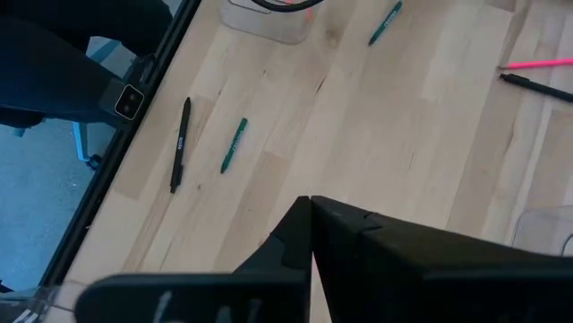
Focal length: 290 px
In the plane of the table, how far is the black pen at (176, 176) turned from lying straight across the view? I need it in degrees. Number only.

84

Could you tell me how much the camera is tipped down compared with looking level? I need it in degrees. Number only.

81

